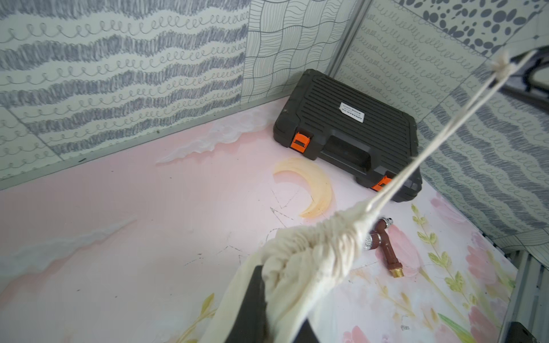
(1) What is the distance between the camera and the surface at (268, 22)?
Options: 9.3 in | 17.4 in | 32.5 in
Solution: 17.4 in
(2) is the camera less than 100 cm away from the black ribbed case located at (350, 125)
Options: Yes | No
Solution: Yes
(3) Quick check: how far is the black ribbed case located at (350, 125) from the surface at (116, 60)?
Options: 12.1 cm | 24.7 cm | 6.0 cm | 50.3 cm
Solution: 50.3 cm
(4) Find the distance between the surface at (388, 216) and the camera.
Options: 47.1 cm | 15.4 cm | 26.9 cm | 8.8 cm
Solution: 47.1 cm
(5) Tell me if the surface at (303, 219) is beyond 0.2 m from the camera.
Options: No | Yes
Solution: Yes
